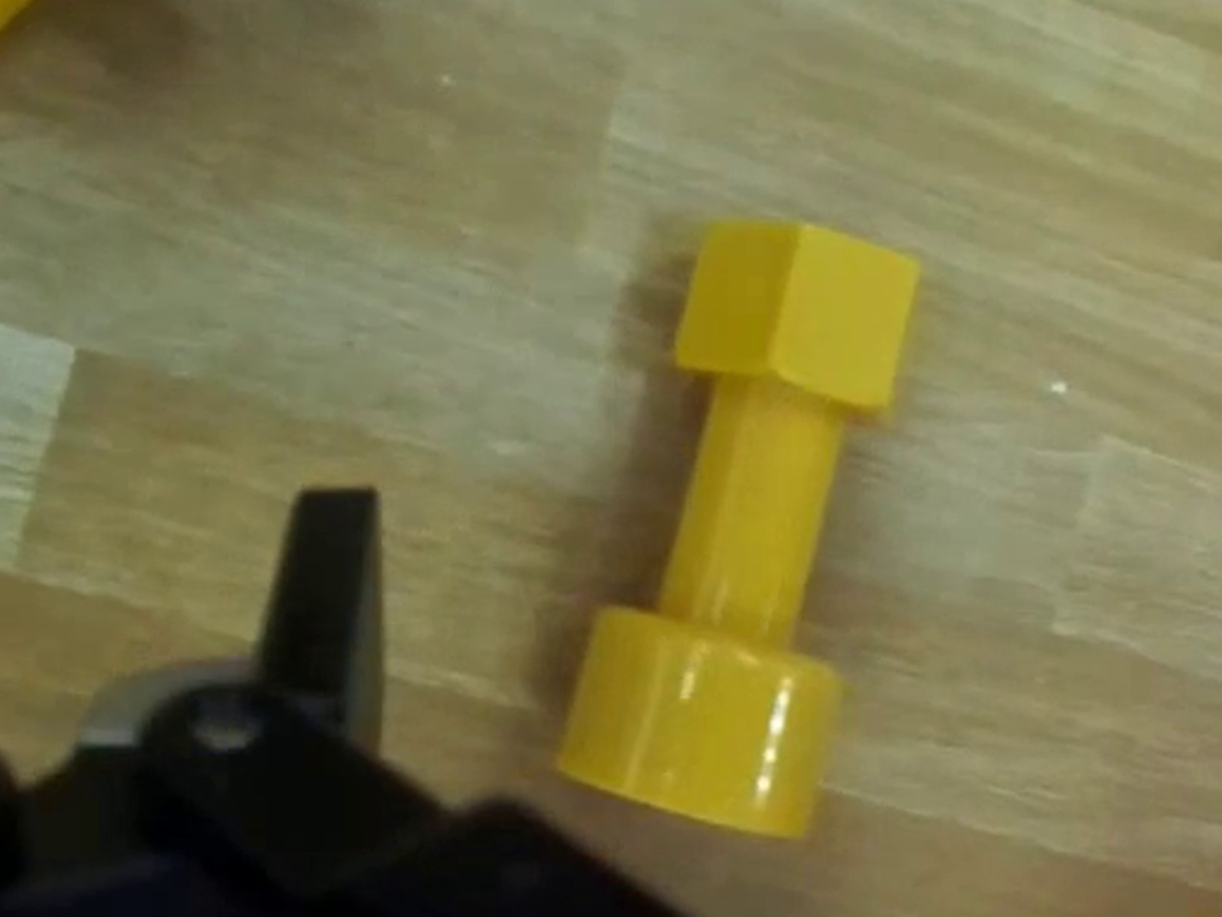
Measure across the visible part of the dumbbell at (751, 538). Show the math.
True size ≈ 6.7 cm
Opposite edges: (677, 811), (835, 230)
Size in the image = √((835 - 677)² + (811 - 230)²) = 602 px
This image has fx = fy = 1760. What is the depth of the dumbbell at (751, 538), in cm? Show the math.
Distance from the camera = focal length × true size / size in the image = 1760 × 6.7 / 602 = 19.6 cm
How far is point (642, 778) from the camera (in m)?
0.195
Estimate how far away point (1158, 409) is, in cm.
23.5
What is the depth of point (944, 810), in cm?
22.6
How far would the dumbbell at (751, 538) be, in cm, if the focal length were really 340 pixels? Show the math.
Distance from the camera = focal length × true size / size in the image = 340 × 6.7 / 602 = 3.8 cm
